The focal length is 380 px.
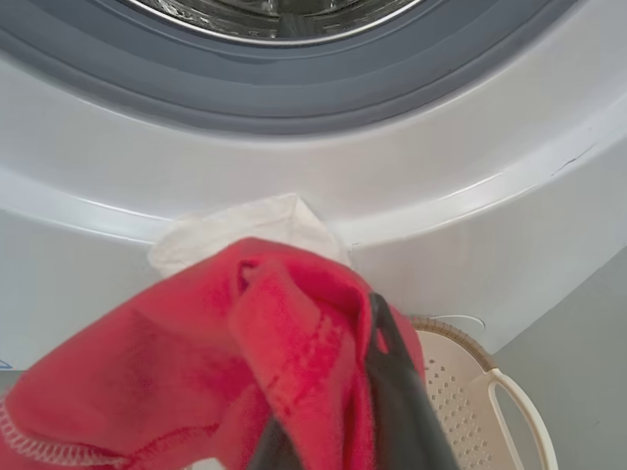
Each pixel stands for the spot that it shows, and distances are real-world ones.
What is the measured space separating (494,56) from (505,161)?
2.44 inches

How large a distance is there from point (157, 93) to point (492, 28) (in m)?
0.168

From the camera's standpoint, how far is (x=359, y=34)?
0.185 meters

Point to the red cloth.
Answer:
(165, 375)

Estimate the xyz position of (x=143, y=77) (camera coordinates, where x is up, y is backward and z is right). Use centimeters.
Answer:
(7.8, -20.3, -8.4)

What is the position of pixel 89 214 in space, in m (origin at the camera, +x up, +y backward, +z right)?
(0.013, -0.259, -0.143)

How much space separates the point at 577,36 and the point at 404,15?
0.283 ft

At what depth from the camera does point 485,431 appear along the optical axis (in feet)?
0.855

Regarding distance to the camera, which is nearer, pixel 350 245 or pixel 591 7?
pixel 591 7

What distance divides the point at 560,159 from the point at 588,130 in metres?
0.021

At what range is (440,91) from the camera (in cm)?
20.6

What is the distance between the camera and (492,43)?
0.614ft

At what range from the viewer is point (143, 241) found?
27.7 cm

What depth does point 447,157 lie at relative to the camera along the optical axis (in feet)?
0.754

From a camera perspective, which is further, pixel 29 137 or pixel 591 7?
pixel 29 137

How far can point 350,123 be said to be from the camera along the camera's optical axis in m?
0.223

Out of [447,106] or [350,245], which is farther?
[350,245]

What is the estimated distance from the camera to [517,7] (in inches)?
6.79
